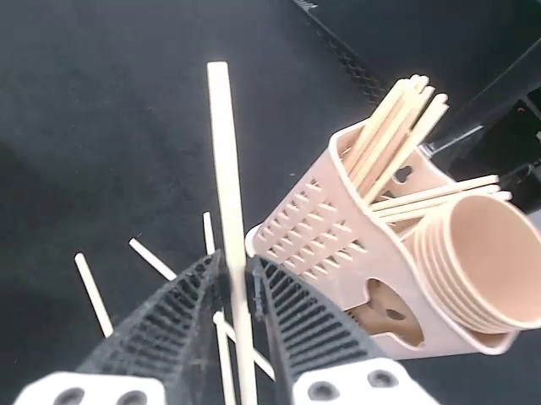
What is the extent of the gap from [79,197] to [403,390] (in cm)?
28.4

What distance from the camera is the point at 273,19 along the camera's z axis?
1.563ft

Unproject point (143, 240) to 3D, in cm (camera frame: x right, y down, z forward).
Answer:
(-9.7, 3.4, 30.5)

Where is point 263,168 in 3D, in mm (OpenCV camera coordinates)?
(-2, -29, 381)

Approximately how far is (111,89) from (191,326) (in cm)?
30.9

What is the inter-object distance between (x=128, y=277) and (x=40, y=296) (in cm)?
5.7

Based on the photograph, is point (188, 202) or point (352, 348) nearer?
point (352, 348)

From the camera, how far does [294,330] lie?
0.092m

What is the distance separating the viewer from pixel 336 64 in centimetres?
49.4

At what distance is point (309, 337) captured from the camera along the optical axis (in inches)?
3.53

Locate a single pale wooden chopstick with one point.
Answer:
[224, 161]

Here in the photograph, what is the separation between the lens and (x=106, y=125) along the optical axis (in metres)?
0.331

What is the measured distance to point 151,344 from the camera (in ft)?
0.283

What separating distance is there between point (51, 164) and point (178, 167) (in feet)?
0.323

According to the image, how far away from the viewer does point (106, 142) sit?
324 mm

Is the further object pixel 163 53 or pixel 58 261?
pixel 163 53

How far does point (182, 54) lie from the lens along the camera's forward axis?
15.63 inches

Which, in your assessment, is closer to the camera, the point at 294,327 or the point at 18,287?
the point at 294,327
